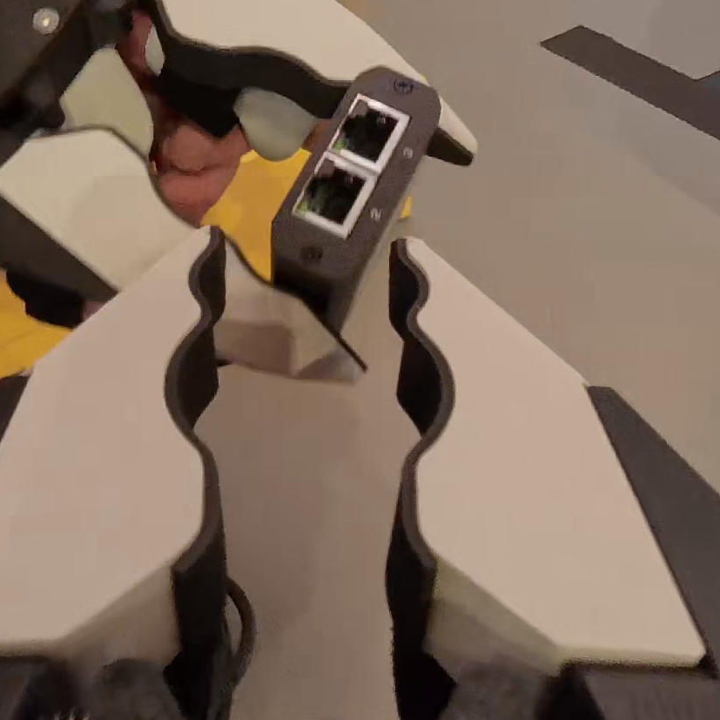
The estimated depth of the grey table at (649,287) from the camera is 41.5 centimetres.
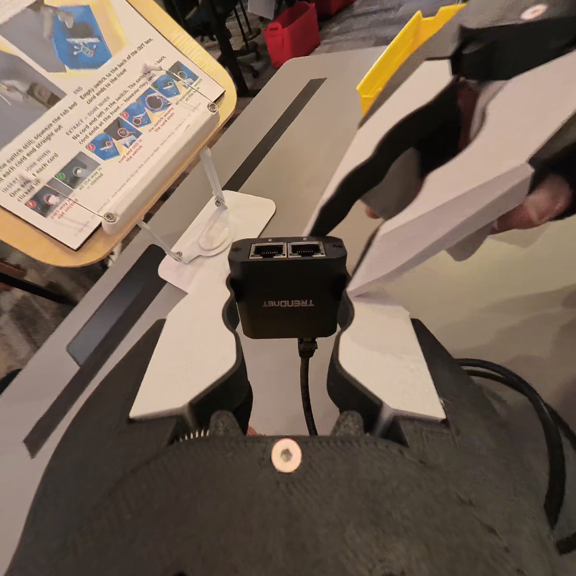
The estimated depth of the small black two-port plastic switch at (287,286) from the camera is 11.1 centimetres.
